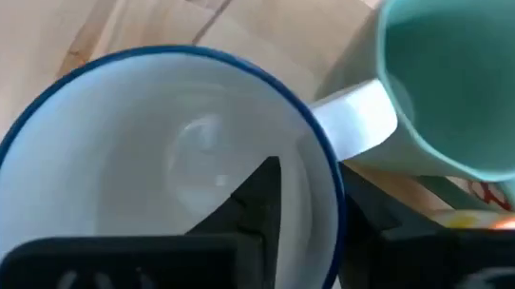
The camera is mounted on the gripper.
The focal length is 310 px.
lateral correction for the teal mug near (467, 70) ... right
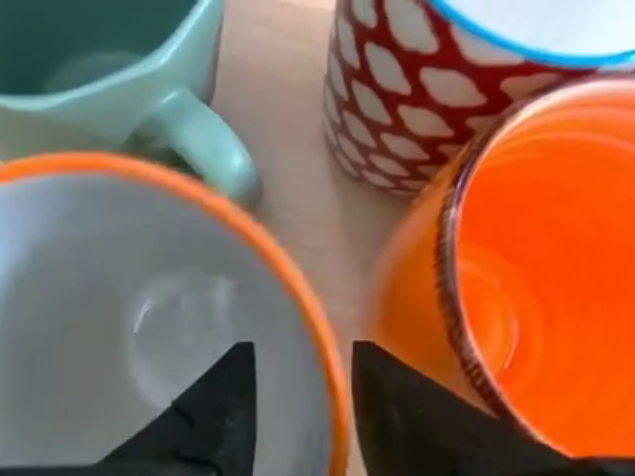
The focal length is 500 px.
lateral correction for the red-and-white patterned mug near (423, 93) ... right
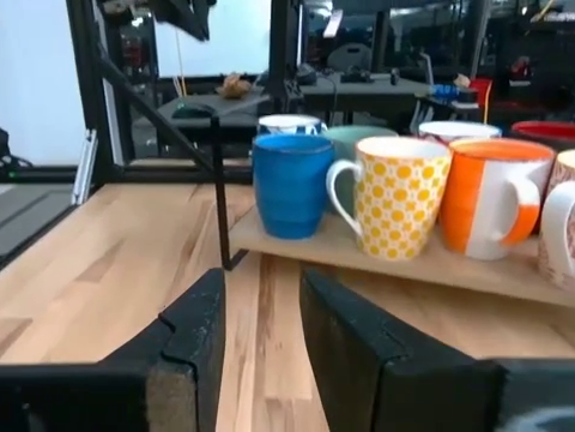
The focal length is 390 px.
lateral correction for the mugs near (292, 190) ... right
